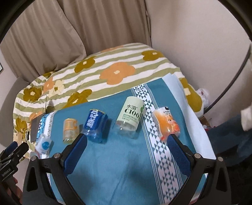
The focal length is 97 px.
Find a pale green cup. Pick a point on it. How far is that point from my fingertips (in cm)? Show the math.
Where the fingertips would meet: at (127, 134), depth ≈ 12.9 cm
Pale green cup: at (129, 117), depth ≈ 24.4 cm
Ahead = object depth − fingertip depth = 24.4 − 12.9 = 11.5 cm
Right of the fingertips ≈ 0.8 cm
Down from the fingertips ≈ -1.1 cm
Total distance = √(ahead² + right² + down²) = √(11.5² + 0.8² + (-1.1)²) = 11.6 cm
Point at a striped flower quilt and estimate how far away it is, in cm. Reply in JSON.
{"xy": [109, 71], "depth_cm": 77.3}
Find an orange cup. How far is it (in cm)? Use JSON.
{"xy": [166, 124], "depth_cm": 21.9}
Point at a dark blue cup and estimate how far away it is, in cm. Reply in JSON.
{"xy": [96, 126], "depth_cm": 25.0}
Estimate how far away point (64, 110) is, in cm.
38.6
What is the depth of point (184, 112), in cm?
25.4
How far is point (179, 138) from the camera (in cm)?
24.0
